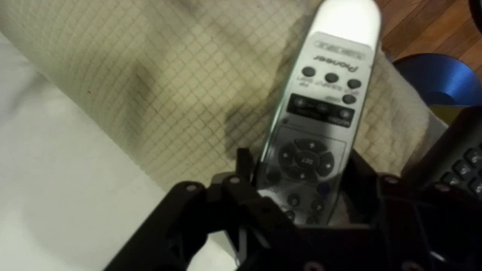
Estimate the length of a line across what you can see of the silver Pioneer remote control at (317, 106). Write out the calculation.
Real size: about 4.0 cm
Edge pixels: (282, 96), (359, 119)
Size in the image = sqrt((359 - 282)^2 + (119 - 96)^2) = 80 px
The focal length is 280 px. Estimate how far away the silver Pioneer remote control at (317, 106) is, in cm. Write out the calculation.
Depth = focal length * real size / size in the image = 280 * 4.0 / 80 = 14.0 cm
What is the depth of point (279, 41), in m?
0.161
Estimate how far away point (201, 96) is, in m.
0.163
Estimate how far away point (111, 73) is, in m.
0.174
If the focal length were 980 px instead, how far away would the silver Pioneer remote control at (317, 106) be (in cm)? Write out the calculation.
Depth = focal length * real size / size in the image = 980 * 4.0 / 80 = 49.0 cm
